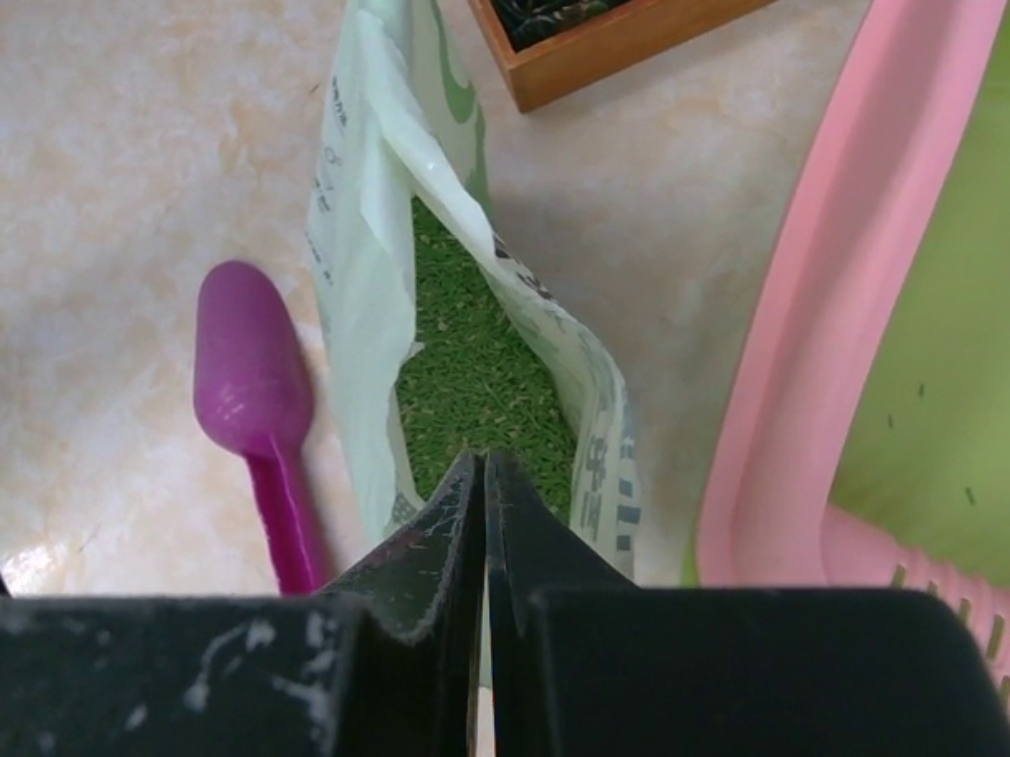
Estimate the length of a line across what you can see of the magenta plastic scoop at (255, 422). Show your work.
Actual size ≈ 15.9 cm
Edge pixels: (240, 262), (266, 535)
Size in pixels = √((266 - 240)² + (535 - 262)²) = 274 px
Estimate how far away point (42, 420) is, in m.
0.43
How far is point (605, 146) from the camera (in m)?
0.41
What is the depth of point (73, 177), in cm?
45.6
